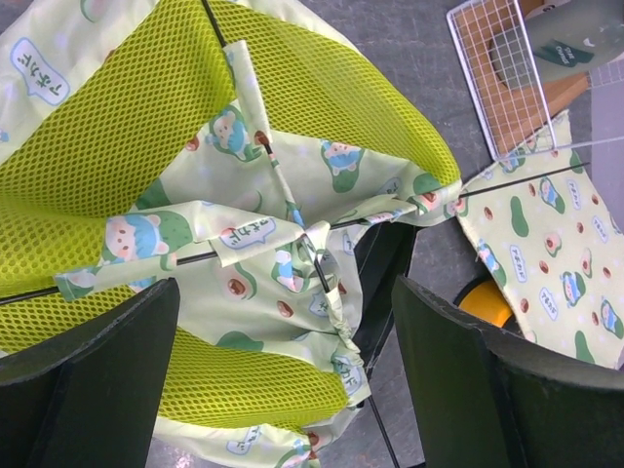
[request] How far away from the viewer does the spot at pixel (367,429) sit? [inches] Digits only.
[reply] 17.7
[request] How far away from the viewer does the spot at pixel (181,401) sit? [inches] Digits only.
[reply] 10.7
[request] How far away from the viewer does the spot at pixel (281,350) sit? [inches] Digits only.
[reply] 12.8
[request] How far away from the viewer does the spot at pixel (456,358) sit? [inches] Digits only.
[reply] 3.7
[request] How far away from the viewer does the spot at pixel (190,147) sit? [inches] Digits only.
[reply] 13.2
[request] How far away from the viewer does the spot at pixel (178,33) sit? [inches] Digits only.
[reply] 12.2
